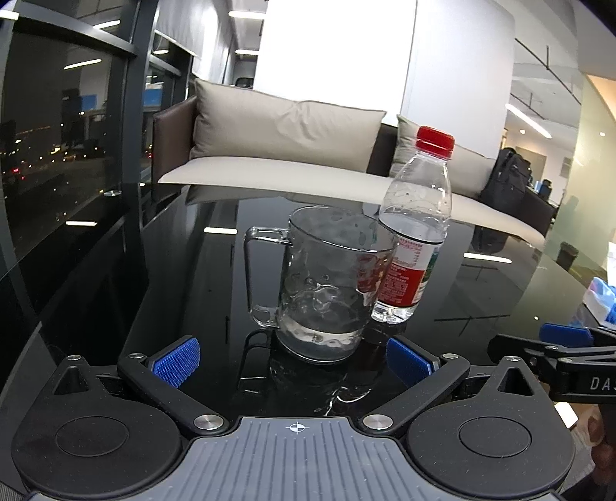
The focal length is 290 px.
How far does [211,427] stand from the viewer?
60 millimetres

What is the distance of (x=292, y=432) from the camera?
0.195 feet

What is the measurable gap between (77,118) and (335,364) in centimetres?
200.8

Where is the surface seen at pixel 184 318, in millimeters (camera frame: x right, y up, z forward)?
(-97, -42, 238)

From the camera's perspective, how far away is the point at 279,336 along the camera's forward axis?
0.766ft

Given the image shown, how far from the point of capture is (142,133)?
5.948 ft

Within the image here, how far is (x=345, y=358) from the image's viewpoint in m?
0.227

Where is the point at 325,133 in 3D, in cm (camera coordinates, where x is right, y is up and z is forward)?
(15.8, 71.9, 138.3)

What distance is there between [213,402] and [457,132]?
7.857 feet

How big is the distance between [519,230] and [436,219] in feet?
5.041

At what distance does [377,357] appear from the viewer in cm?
23.3

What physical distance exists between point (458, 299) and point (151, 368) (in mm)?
364

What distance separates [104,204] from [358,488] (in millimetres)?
565

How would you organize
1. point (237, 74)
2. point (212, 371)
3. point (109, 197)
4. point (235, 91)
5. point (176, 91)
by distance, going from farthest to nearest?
point (237, 74)
point (176, 91)
point (235, 91)
point (109, 197)
point (212, 371)

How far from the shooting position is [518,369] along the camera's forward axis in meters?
0.074

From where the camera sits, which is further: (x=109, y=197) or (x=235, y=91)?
(x=235, y=91)

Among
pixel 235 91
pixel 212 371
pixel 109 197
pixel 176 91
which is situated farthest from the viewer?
pixel 176 91

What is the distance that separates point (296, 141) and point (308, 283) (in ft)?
4.428

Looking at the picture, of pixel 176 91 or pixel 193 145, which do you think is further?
pixel 176 91

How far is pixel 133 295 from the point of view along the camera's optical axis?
250 millimetres

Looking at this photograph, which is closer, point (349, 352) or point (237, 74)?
point (349, 352)

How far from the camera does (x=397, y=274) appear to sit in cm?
24.0

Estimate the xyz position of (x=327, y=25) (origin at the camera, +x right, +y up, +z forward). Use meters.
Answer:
(0.213, 1.616, 1.380)
